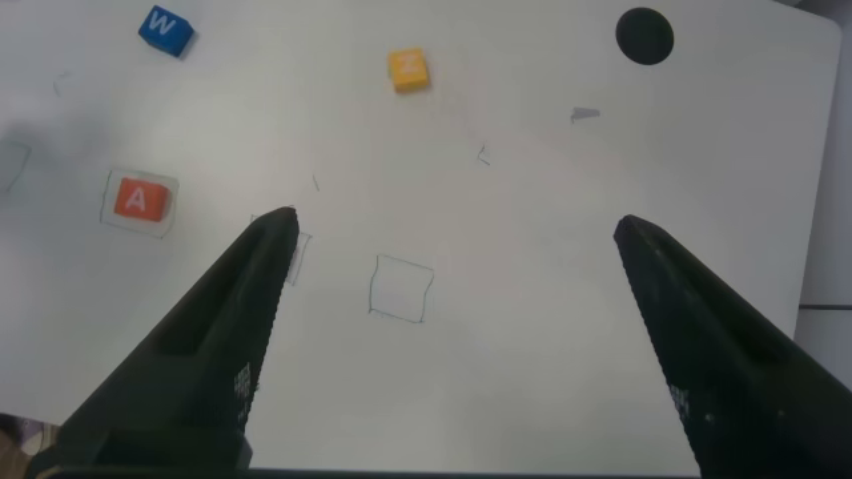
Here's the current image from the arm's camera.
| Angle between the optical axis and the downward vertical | 9° |
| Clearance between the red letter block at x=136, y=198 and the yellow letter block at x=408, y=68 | 20.7 centimeters |
